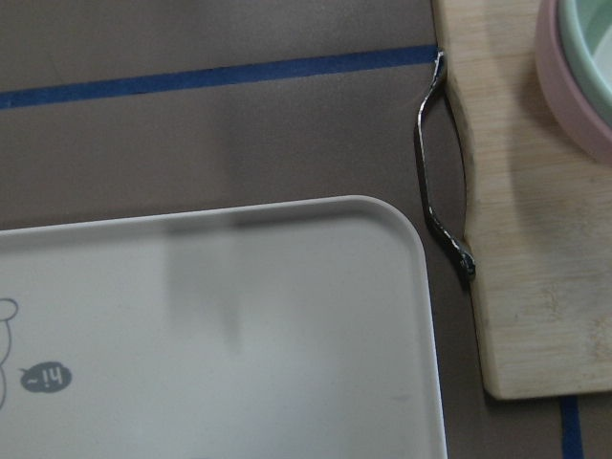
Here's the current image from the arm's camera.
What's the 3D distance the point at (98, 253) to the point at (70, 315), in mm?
The distance is about 36 millimetres.
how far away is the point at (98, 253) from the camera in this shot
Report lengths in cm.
24.2 centimetres from the camera.
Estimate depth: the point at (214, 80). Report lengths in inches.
Close to 9.7 inches.
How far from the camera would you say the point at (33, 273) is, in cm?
The point at (33, 273) sits about 24.3 centimetres away.
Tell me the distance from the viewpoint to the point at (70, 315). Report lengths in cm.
24.0 centimetres from the camera.
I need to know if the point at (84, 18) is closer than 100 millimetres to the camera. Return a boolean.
false
